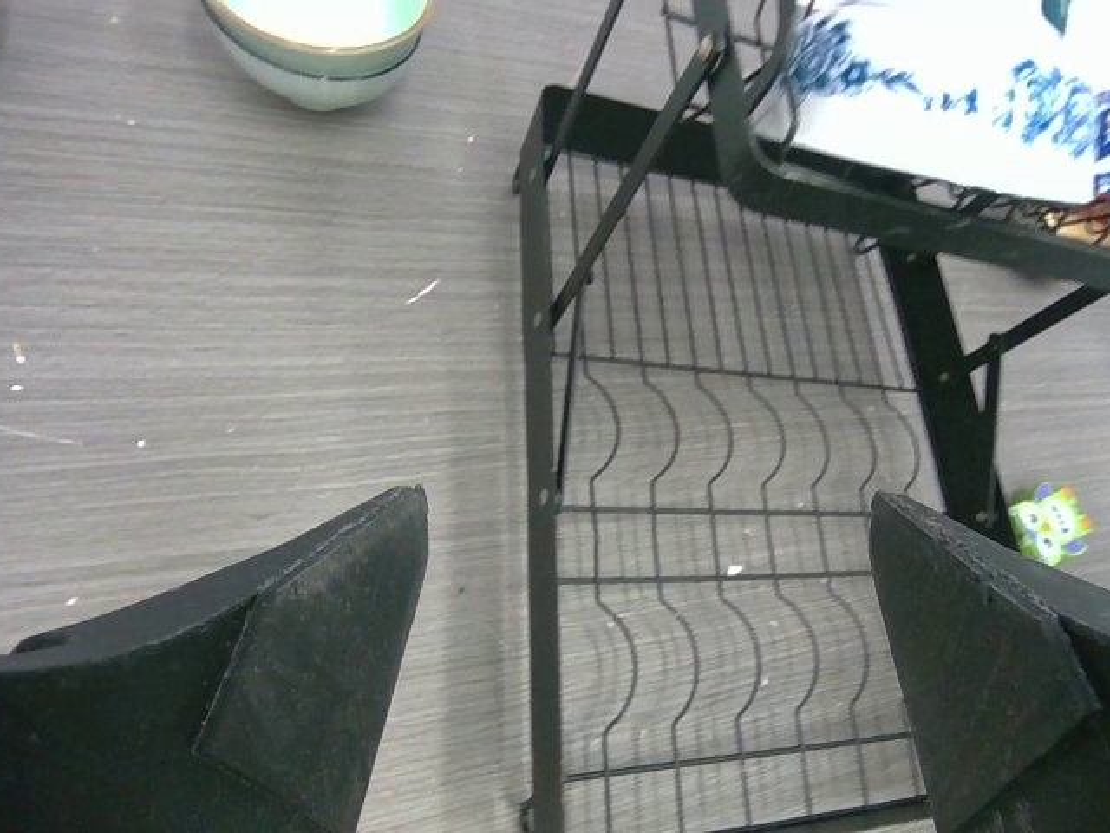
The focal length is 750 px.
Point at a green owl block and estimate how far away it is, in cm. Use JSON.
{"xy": [1050, 521], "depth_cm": 53.3}
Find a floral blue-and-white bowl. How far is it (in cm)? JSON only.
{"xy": [942, 96], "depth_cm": 20.1}
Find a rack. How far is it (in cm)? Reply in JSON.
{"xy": [743, 346], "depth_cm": 48.8}
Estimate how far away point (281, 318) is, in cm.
39.0
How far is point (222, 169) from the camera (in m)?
0.409
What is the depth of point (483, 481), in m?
0.399
